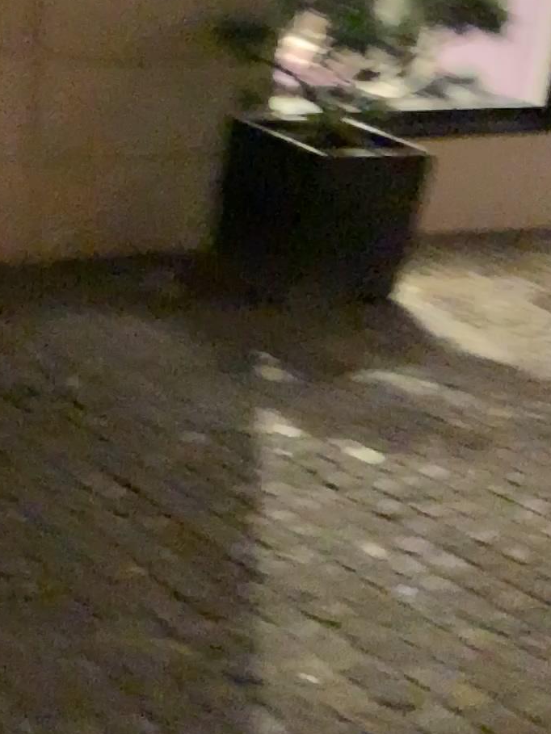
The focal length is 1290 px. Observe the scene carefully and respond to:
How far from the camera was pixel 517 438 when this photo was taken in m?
4.02

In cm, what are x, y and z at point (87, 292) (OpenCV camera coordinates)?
(-73, -29, 499)

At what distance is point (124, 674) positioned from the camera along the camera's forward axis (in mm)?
2378

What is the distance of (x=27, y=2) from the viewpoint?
4.85 metres

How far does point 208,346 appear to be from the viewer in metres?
4.55

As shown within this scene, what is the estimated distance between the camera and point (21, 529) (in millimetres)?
2938

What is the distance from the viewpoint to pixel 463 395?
4.38 metres

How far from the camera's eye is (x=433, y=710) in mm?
2380

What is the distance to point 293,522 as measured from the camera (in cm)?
317

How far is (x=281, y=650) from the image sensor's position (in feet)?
8.33
